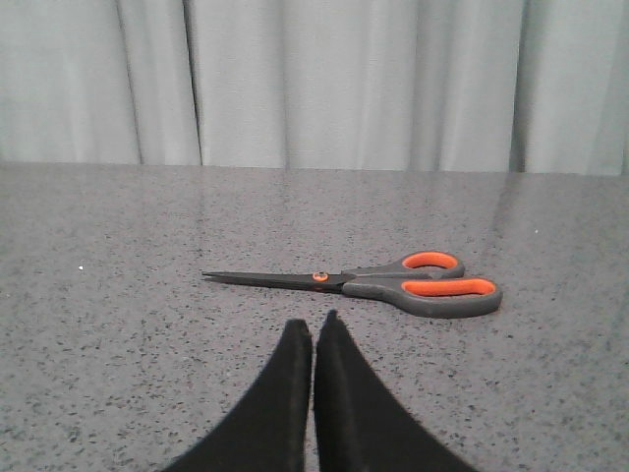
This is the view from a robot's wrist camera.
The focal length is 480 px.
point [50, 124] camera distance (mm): 570
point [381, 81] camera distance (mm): 568
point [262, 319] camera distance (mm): 294
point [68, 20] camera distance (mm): 524
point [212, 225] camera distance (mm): 425
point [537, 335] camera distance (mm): 293
